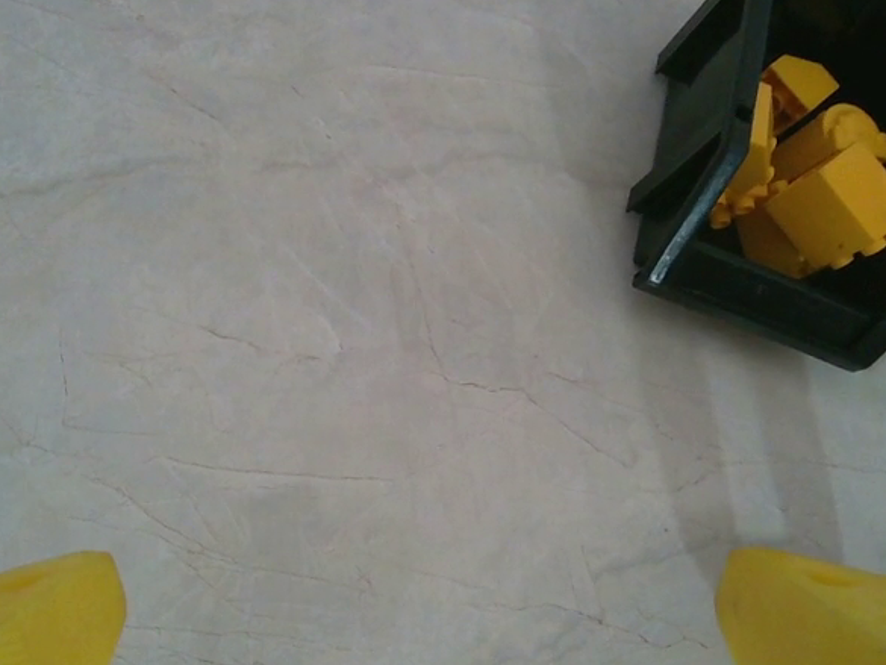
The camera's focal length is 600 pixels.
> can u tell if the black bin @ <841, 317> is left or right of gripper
Right, I think.
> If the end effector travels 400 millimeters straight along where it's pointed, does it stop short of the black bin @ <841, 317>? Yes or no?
no
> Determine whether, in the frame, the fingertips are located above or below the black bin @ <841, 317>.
The fingertips appear below the black bin @ <841, 317> in the frame.
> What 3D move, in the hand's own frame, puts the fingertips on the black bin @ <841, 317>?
Go 190 millimeters right, 26 millimeters down and 175 millimeters forward.
